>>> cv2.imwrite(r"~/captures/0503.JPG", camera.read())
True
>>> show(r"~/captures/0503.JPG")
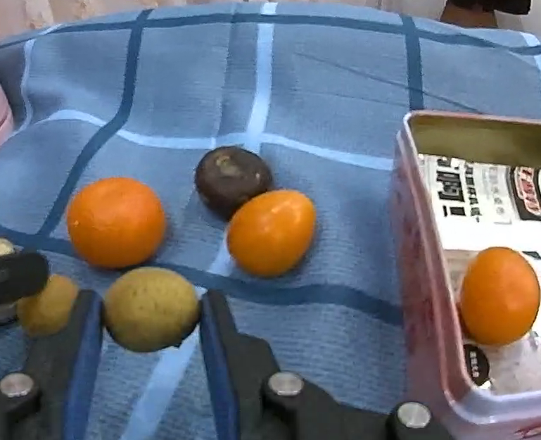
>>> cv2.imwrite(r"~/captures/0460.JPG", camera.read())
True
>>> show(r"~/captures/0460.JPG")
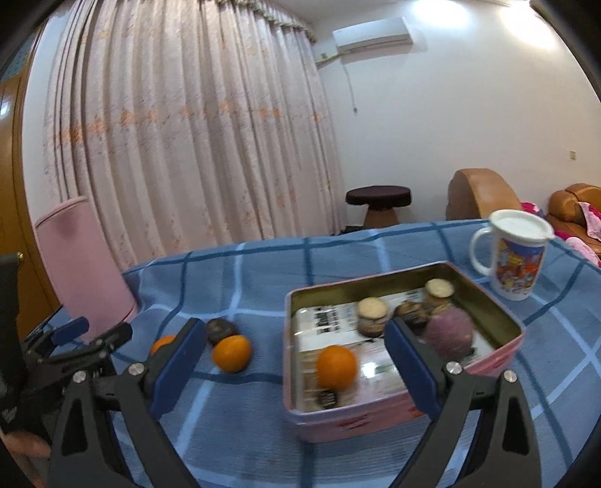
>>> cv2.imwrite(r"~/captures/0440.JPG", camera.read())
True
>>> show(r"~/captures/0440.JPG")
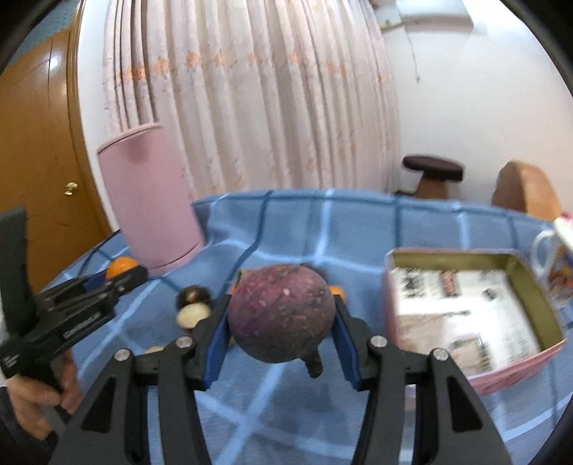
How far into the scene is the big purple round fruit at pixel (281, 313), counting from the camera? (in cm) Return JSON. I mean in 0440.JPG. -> {"answer_cm": 8.2}
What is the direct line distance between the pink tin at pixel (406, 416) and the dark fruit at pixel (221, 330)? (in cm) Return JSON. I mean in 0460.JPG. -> {"answer_cm": 20.7}
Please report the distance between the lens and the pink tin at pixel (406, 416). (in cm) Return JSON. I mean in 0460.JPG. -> {"answer_cm": 11.9}
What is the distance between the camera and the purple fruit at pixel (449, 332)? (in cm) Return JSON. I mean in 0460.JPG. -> {"answer_cm": 14.3}
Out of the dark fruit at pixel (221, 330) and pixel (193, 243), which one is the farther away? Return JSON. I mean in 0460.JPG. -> {"answer": "pixel (193, 243)"}
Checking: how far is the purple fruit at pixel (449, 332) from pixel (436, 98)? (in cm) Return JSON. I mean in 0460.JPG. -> {"answer_cm": 247.6}
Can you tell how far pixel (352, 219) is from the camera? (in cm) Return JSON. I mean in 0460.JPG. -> {"answer_cm": 261.9}
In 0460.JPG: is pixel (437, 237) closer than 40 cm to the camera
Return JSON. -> {"answer": true}
